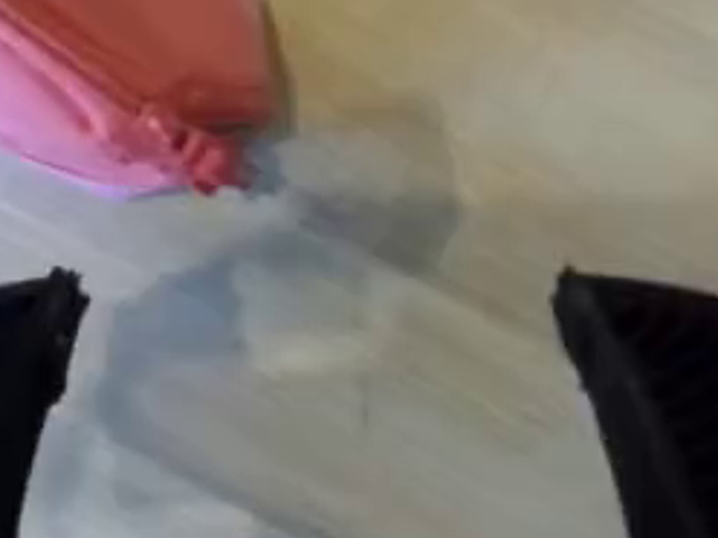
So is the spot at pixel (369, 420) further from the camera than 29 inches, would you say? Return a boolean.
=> false
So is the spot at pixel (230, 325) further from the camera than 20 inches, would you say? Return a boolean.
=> false
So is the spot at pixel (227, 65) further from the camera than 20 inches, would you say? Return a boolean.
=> false
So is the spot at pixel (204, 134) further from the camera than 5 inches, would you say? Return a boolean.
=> true
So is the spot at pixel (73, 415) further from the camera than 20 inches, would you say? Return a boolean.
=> false
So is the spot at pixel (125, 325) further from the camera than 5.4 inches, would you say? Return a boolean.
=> true
